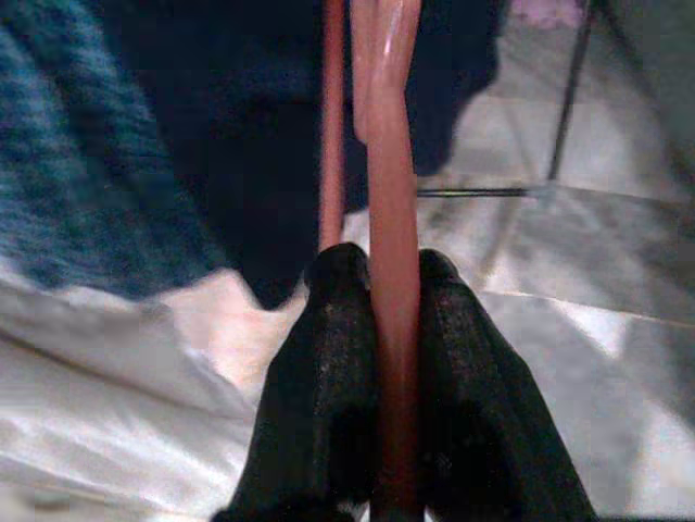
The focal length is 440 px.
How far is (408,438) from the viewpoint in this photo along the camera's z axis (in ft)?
0.20

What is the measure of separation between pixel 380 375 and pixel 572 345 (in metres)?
0.81

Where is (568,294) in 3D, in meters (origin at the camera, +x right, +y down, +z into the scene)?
(0.405, 0.070, 0.819)

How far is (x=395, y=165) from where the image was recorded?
0.08m

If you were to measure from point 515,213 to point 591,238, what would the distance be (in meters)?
0.15

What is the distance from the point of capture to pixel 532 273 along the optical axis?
2.774 ft

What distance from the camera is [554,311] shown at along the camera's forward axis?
80.2 cm

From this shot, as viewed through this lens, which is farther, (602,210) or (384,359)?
(602,210)

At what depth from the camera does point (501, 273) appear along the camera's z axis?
849 mm

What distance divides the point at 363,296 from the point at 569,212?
96.6 cm

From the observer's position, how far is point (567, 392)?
2.367ft

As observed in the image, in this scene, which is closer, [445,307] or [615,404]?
[445,307]

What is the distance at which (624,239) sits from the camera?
0.87 m

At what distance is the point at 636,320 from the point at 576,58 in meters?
0.48

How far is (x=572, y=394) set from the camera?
2.358 feet

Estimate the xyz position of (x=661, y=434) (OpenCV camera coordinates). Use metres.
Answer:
(0.475, 0.272, 0.675)

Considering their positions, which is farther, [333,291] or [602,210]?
[602,210]

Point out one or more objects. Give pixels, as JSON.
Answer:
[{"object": "red hanger", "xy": [388, 131]}]
